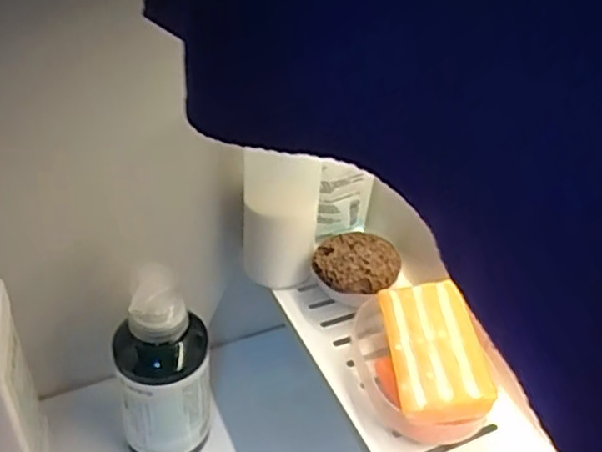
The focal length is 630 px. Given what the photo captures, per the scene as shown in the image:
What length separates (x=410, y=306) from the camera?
45.9 centimetres

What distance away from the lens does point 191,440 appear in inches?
20.42

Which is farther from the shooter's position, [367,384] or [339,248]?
[339,248]

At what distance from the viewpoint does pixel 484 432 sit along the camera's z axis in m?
0.427

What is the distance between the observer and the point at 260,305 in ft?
1.985

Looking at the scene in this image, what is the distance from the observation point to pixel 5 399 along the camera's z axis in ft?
1.278

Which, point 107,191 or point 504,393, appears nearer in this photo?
point 504,393

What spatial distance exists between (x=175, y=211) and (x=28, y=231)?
0.484 ft

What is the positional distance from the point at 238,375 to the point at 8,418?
24.9 cm

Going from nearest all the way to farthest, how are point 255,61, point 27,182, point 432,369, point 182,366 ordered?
point 255,61 < point 432,369 < point 182,366 < point 27,182

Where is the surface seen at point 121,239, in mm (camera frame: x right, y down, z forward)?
(-181, 14, 630)

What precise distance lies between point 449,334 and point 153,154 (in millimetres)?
280

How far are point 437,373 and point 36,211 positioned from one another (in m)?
0.400

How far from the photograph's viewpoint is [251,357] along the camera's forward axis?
0.625m

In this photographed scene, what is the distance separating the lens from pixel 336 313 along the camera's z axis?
0.507m

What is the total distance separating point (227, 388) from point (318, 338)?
0.518ft

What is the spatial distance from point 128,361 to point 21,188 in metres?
0.204

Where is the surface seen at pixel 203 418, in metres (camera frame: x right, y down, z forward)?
(-0.080, 0.159, 0.517)

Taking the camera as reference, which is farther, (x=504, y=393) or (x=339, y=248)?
(x=339, y=248)

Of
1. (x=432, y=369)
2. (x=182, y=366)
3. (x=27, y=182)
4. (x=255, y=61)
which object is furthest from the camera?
(x=27, y=182)

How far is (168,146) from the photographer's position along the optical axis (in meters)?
0.513

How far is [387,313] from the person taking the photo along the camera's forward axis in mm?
462

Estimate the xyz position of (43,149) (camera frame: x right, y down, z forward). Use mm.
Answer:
(-220, -65, 536)
